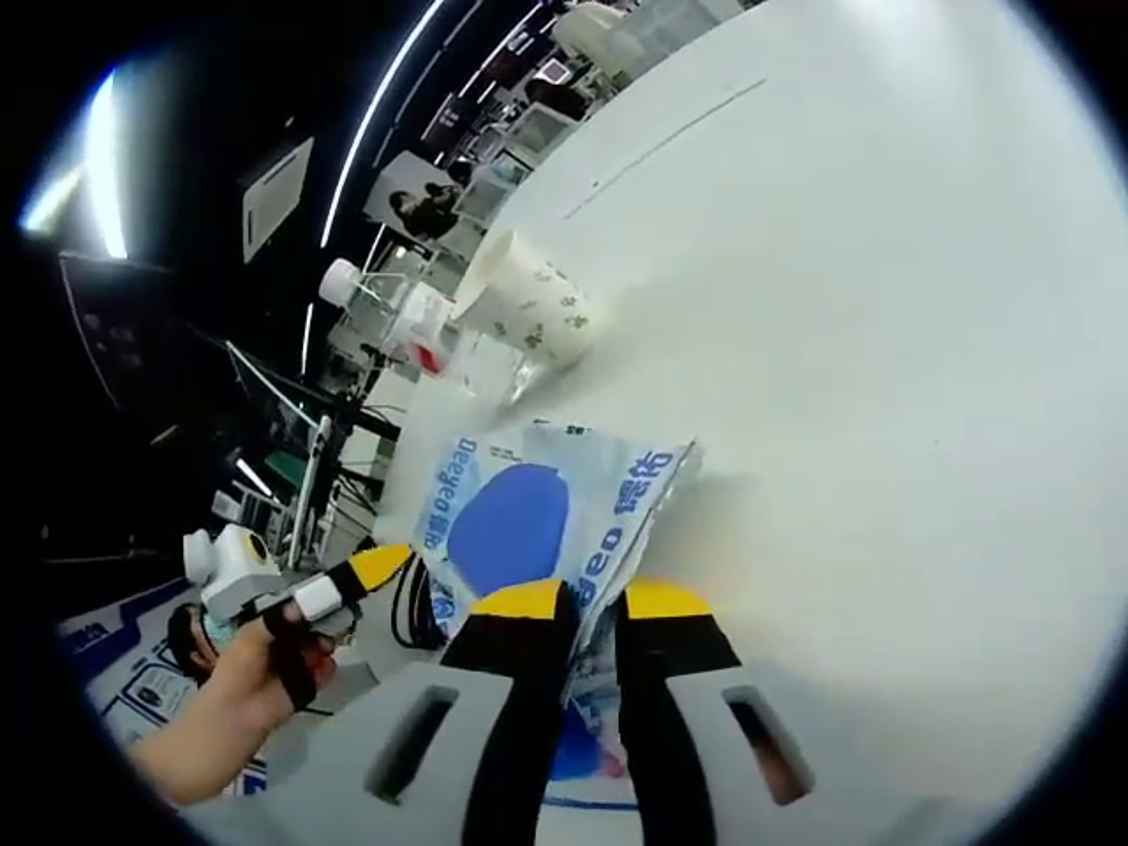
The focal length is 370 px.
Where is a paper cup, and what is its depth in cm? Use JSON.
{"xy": [515, 298], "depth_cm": 19.6}
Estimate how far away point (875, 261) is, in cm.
10.3
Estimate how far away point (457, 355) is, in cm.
24.9
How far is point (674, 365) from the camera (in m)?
0.173
